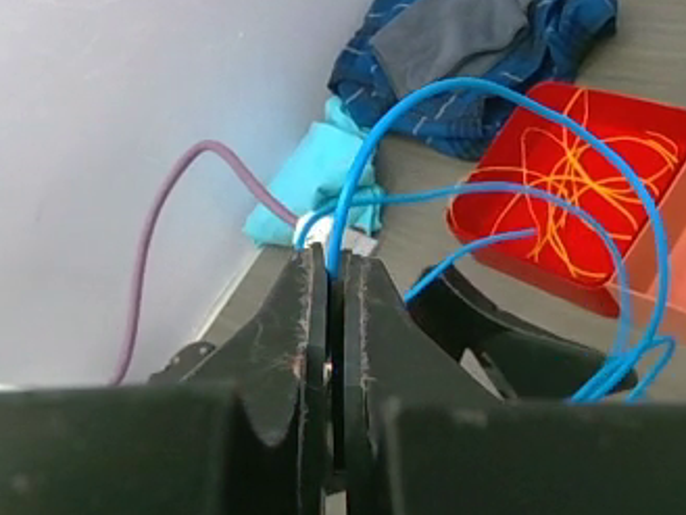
<question>Which is nearer to us in this shot, the spot at pixel column 576, row 222 or the spot at pixel column 190, row 130?</question>
<answer>spot at pixel column 576, row 222</answer>
<question>Estimate the camera's range to the spot at pixel column 345, row 84. Report lengths in mm. A rough figure will do. Number only.</question>
<answer>980</answer>
<question>Of the spot at pixel column 637, row 76 and the spot at pixel column 219, row 134, which is a longer way from the camera?</question>
<answer>spot at pixel column 219, row 134</answer>
<question>Determine whether the spot at pixel column 119, row 222 is positioned at a distance of less than 2000 mm from the camera. (Y/N)</question>
<answer>Y.</answer>
<question>In this picture, how far from the camera is the spot at pixel column 253, row 44? Report lengths in mm. A rough figure will do. Number only.</question>
<answer>965</answer>
